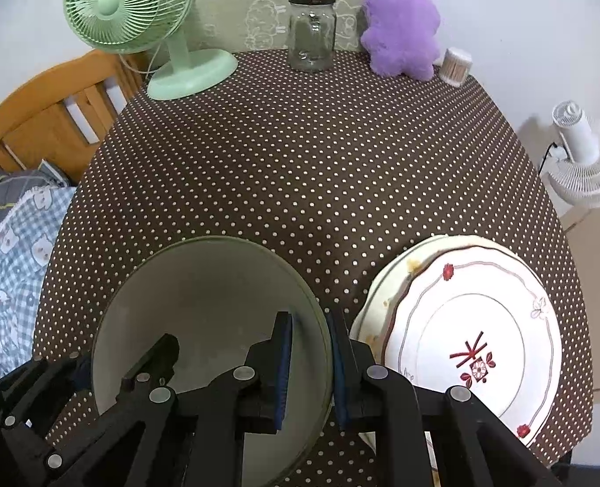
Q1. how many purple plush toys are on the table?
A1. there's one purple plush toy.

Q2. Give the range difference of point (331,87) relative to point (492,407). (in metres) Roughly is fine. Use a full sentence.
A2. Compared with point (492,407), point (331,87) is farther from the lens by 0.22 metres.

Q3. Which has the larger depth value, point (303,207) or point (234,403)? Tell me briefly.
A3. For point (303,207) versus point (234,403), the deeper object is point (303,207).

Q4. In terms of distance from the camera, by what margin does point (438,248) exceed point (222,459) in metres? Roughly is fine. Use a full sentence.
A4. Behind point (222,459), at a greater camera distance, sits point (438,248), by 0.15 metres.

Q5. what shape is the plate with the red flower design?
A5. round

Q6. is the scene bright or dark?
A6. bright and evenly lit

Q7. Please tell me whether the plates @ (468,338) or point (426,184) is farther from the camera. Use a full sentence.
A7. Between the plates @ (468,338) and point (426,184), the more distant from the lens is point (426,184).

